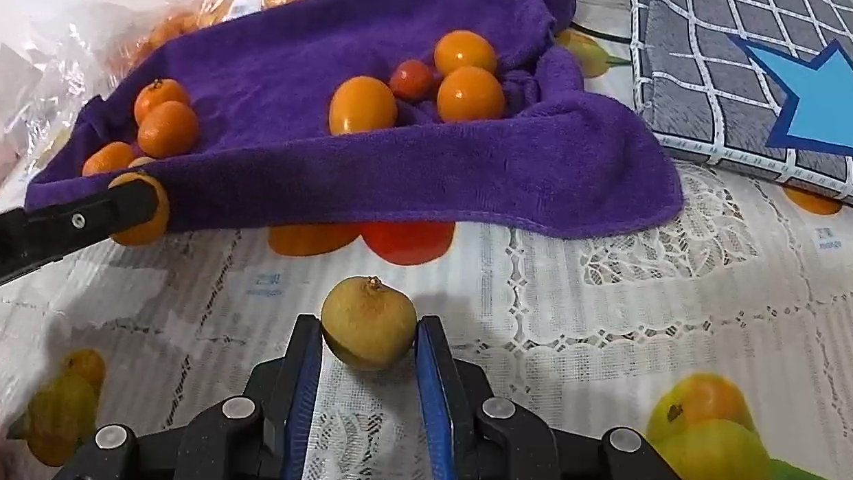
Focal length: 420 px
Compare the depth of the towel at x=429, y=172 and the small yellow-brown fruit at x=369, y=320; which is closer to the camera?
The small yellow-brown fruit is nearer the lens.
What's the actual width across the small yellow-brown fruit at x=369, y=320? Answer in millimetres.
That'd be about 27 millimetres.
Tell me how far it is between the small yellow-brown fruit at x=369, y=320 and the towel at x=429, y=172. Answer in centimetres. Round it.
Best guess: 7 centimetres.
